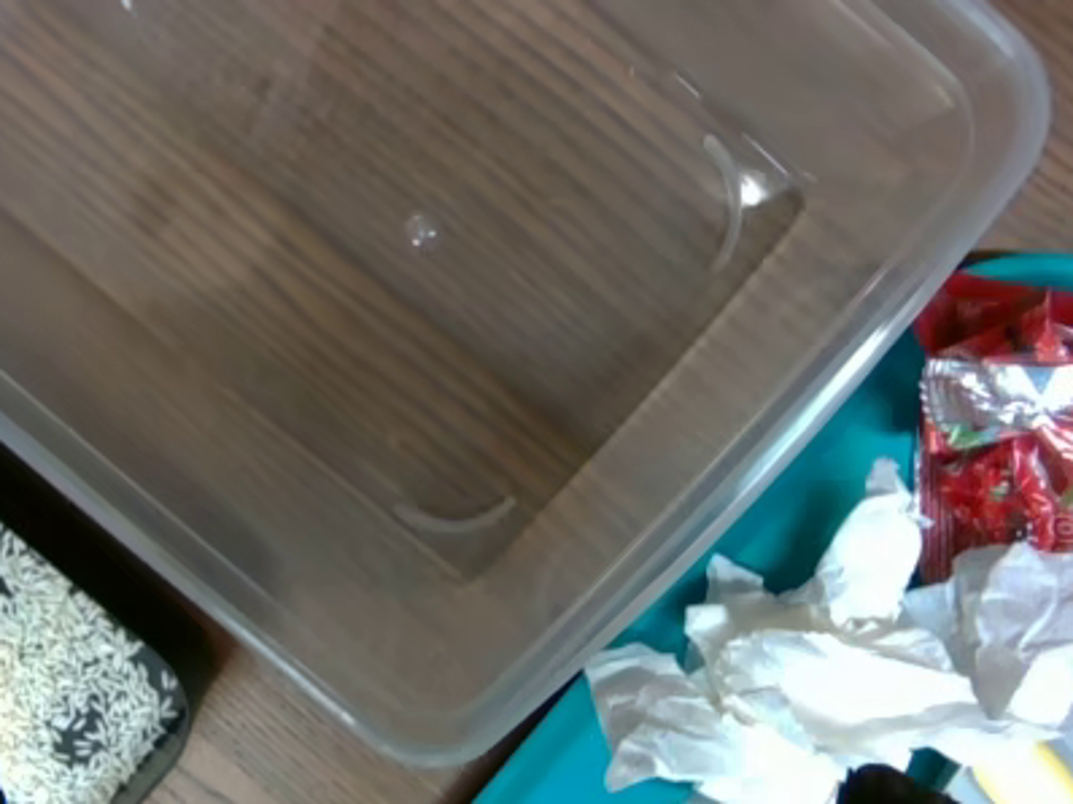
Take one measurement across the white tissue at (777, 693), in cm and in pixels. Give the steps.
Real span ≈ 13.1 cm
Endpoints: (607, 780), (1055, 553)
Span in pixels = √((1055 - 607)² + (780 - 553)²) = 502 px
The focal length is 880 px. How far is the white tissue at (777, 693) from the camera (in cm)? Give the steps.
Distance = focal length × real span / span in pixels = 880 × 13.1 / 502 = 23.0 cm
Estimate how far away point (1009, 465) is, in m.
0.23
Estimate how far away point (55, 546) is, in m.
0.30
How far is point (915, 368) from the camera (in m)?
0.25
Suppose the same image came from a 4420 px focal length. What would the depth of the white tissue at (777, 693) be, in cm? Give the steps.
Distance = focal length × real span / span in pixels = 4420 × 13.1 / 502 = 115.3 cm
